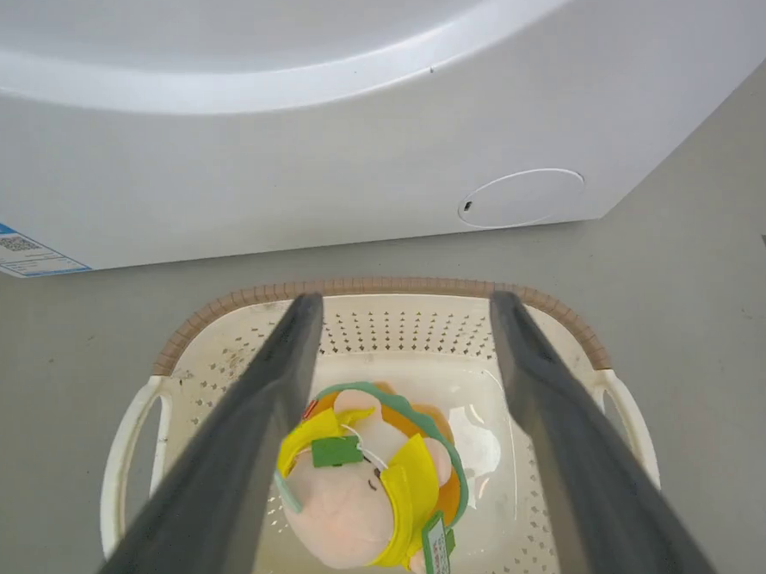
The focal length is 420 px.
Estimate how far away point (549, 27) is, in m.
0.208
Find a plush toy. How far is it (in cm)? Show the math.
Position in the image: (371, 476)
Edges: (365, 564), (379, 383)
Apparent size = sqrt((379 - 365)^2 + (564 - 383)^2) = 182 px
Real size ≈ 12.2 cm
Distance = focal length * real size / apparent size = 420 * 12.2 / 182 = 28.2 cm
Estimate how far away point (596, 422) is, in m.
0.066
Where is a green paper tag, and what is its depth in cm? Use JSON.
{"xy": [436, 549], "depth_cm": 25.2}
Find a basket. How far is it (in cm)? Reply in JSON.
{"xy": [405, 338], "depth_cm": 37.1}
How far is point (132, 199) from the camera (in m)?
0.310
